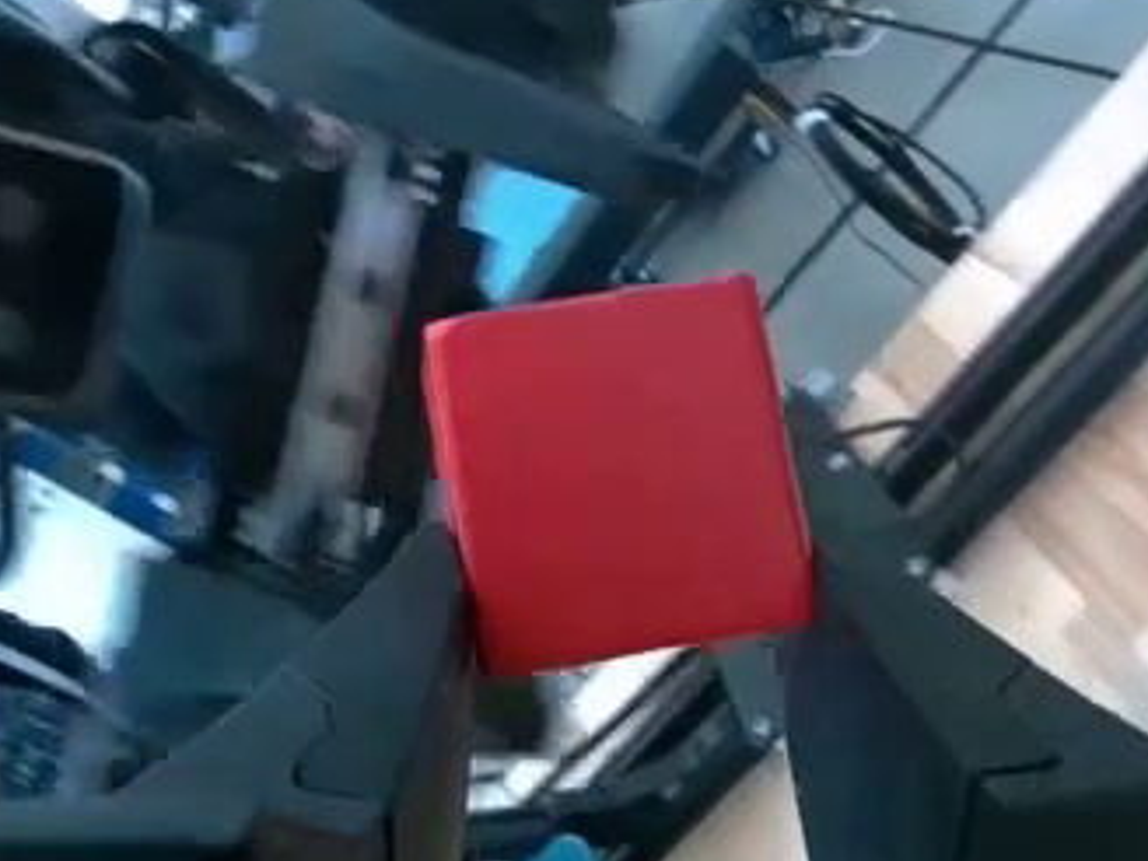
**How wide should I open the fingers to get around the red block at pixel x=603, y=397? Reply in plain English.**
That'd be about 2.8 cm.

